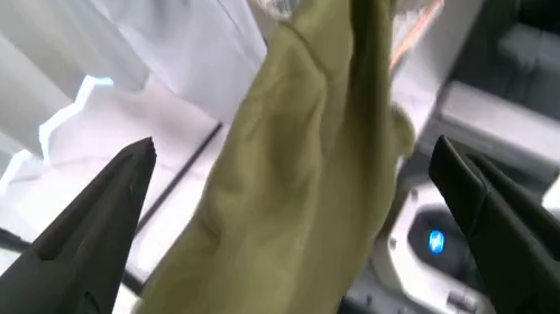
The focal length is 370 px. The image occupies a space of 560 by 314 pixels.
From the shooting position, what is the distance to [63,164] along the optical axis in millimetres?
1305

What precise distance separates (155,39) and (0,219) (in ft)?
3.295

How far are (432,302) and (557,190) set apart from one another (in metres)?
0.184

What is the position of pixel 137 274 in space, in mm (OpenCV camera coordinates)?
(-444, 366, 1109)

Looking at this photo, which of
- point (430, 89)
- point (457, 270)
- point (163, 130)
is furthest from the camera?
point (163, 130)

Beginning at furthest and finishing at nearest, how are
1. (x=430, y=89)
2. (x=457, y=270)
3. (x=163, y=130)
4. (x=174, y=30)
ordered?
(x=163, y=130)
(x=174, y=30)
(x=430, y=89)
(x=457, y=270)

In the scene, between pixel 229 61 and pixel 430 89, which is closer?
pixel 430 89

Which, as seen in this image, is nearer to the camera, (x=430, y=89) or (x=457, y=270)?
(x=457, y=270)

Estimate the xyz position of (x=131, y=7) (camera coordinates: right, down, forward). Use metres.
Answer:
(-0.272, -0.276, 0.653)

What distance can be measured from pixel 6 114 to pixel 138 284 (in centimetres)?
74.5

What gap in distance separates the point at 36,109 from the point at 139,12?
0.904 meters

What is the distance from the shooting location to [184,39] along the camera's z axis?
28.14 inches

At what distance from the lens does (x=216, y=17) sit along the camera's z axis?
0.682 m

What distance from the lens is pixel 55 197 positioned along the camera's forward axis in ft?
4.094

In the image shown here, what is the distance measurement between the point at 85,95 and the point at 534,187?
1.503m

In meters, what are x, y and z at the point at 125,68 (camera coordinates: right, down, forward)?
(-0.363, -0.207, 0.836)

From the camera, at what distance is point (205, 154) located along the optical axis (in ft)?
4.193

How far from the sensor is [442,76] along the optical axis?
466 millimetres

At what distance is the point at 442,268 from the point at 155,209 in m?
1.010

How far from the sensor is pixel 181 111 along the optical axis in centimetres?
136.9

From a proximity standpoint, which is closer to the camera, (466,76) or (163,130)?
(466,76)

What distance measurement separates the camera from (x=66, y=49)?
1281mm

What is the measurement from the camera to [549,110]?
0.433 metres
